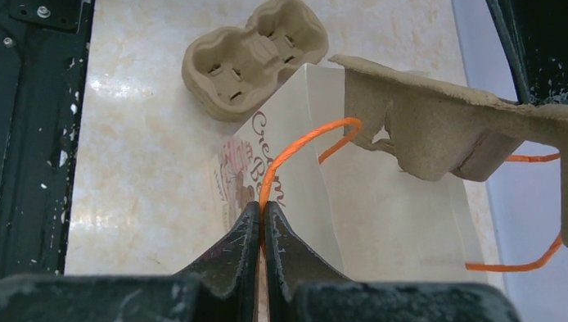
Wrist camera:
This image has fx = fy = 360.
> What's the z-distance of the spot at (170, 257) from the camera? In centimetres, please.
41.4 centimetres
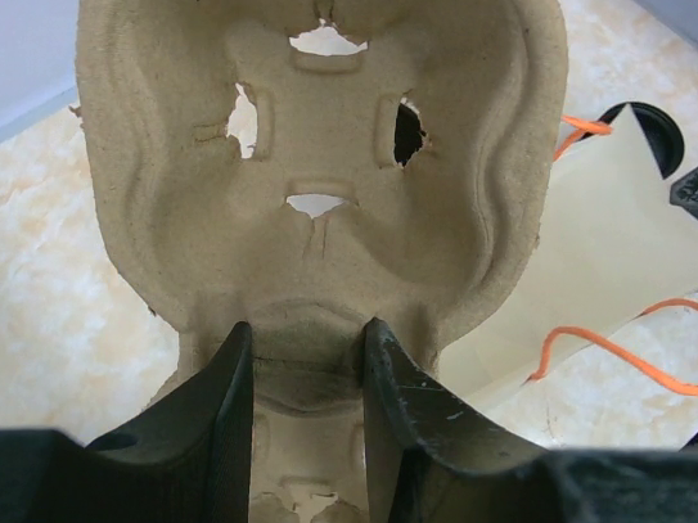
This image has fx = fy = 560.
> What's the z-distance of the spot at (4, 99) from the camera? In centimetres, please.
61.4 centimetres
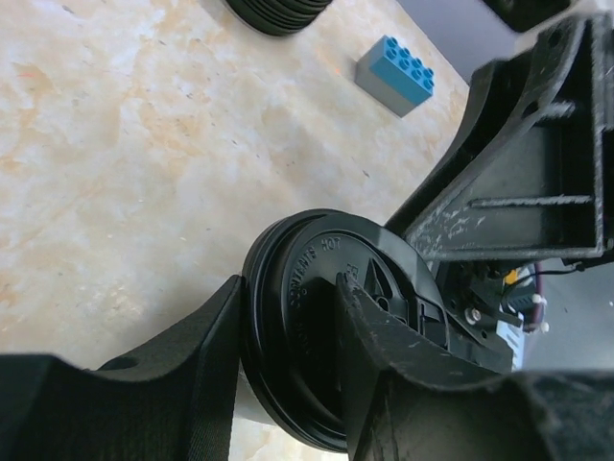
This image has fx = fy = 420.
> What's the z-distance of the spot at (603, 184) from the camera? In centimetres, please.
18.8 centimetres
